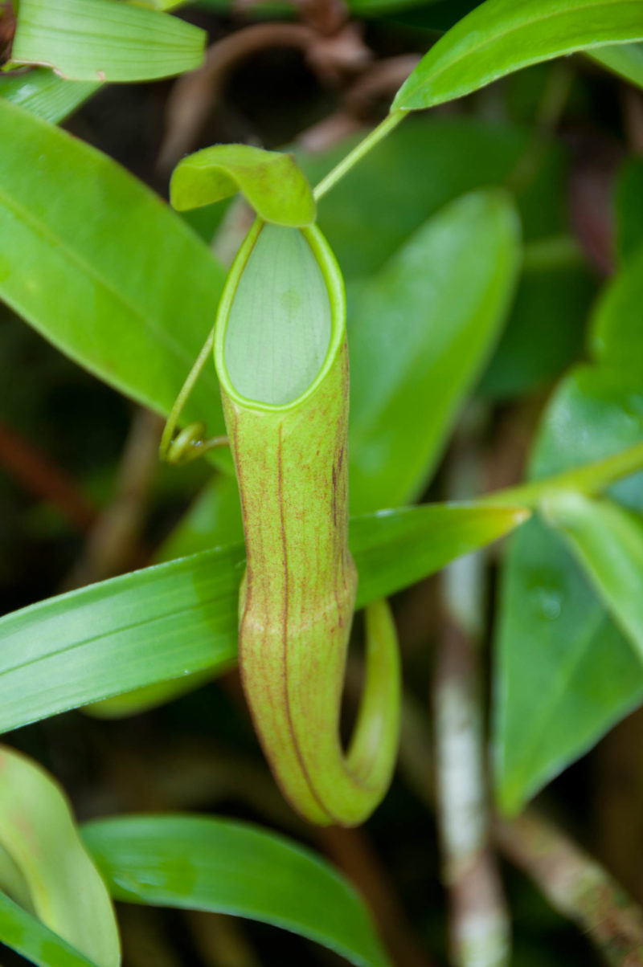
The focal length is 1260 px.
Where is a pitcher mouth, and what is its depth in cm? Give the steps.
Location: (280, 317)
Edge pixels: (260, 410), (299, 228)
Apparent size = sqrt((299 - 260)^2 + (410 - 228)^2) = 186 px
Actual size: about 3.7 cm
Distance = focal length * actual size / apparent size = 1260 * 3.7 / 186 = 25.1 cm
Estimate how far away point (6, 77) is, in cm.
27.3
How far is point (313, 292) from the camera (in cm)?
24.9
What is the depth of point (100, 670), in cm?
26.2
